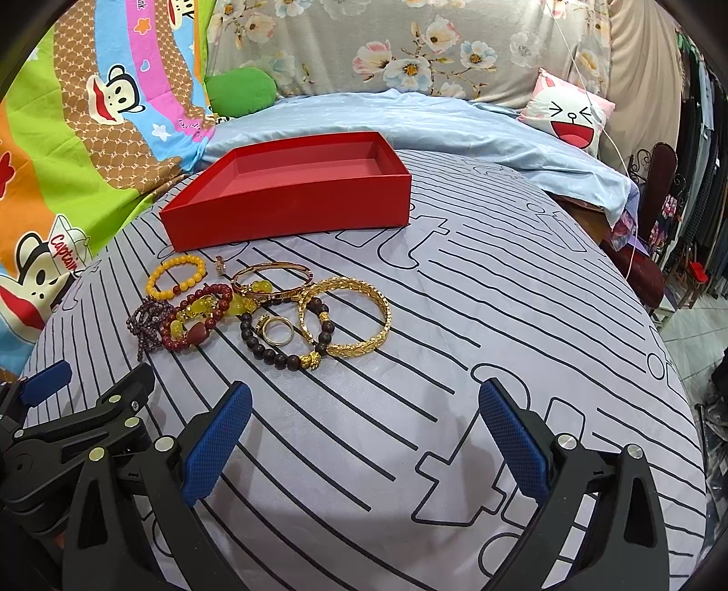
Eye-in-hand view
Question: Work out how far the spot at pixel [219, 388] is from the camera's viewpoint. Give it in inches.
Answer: 5.7in

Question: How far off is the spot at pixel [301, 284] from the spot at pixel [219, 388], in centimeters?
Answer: 9.6cm

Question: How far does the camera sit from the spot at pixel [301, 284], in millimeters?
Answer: 205mm

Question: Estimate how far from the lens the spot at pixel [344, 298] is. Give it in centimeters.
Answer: 19.3cm

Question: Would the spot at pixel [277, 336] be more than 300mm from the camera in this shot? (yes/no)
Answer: No

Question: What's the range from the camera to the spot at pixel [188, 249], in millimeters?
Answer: 242mm

